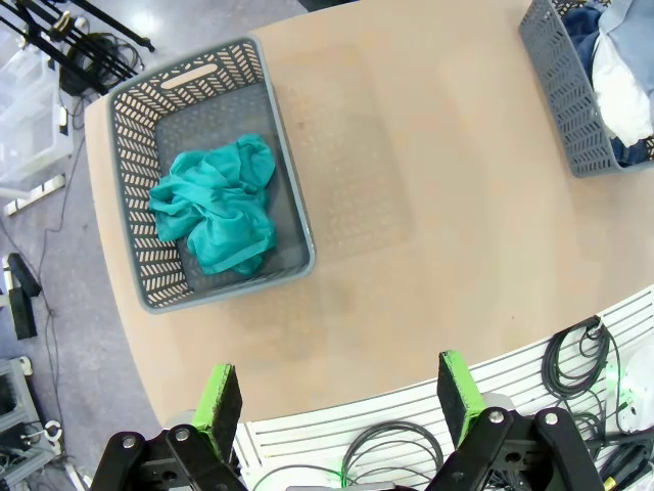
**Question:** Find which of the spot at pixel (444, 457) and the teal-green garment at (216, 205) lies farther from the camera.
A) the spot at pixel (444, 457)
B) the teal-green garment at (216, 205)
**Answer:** A)

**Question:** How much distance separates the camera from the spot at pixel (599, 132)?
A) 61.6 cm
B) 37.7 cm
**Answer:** B)

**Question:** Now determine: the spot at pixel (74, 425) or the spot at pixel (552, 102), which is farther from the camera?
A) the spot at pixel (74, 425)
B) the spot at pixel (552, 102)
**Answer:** A)

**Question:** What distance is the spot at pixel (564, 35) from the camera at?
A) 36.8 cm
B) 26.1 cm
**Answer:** A)

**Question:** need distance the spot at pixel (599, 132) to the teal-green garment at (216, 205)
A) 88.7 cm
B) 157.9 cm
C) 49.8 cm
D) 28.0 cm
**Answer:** C)

